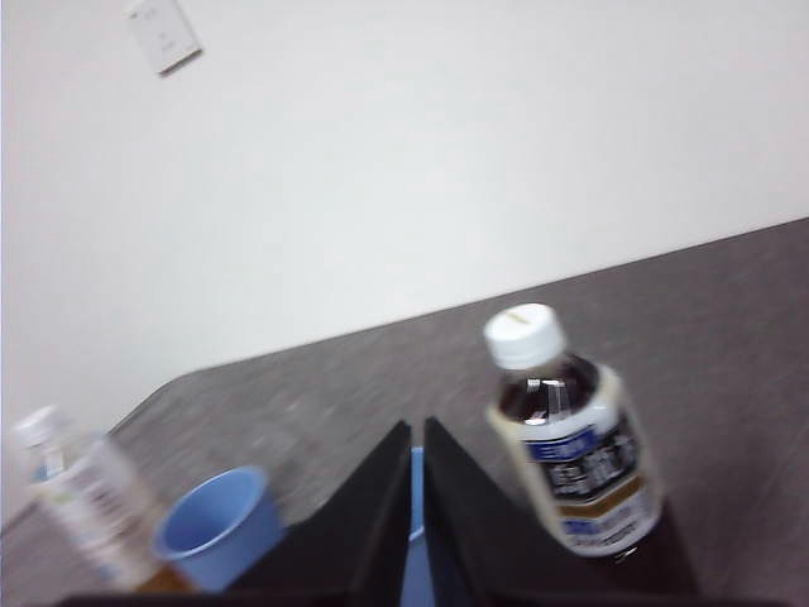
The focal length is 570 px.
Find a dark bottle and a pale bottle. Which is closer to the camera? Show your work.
Dark bottle: at (577, 444), depth ≈ 23.8 cm
Pale bottle: at (81, 506), depth ≈ 42.7 cm
Comparison: 23.8 < 42.7
Answer: dark bottle
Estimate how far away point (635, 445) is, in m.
0.253
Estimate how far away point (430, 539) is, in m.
0.110
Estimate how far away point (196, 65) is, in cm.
79.9
